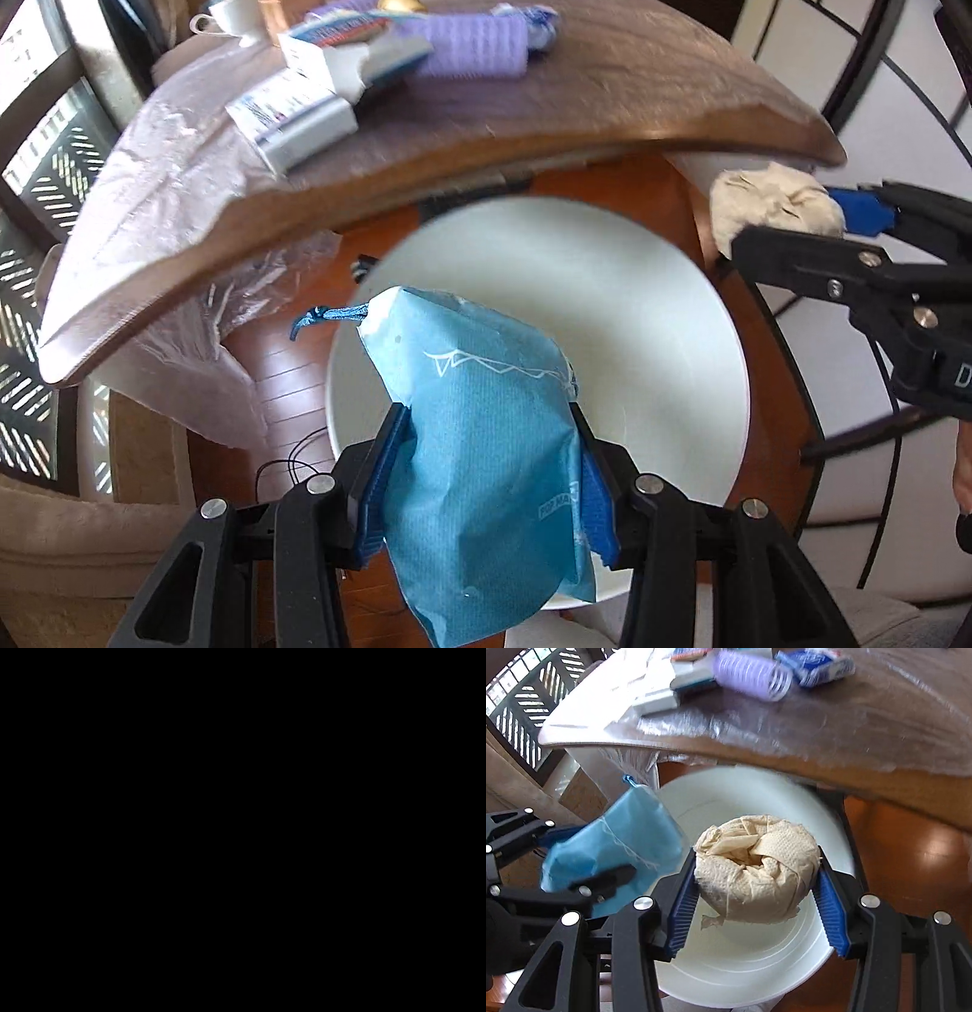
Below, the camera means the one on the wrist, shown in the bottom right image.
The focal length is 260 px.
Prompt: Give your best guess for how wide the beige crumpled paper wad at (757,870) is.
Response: Best guess: 49 millimetres.

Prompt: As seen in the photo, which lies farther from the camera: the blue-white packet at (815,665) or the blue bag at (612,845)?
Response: Probably the blue-white packet.

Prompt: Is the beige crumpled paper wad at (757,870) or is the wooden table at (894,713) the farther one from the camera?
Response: The wooden table is farther.

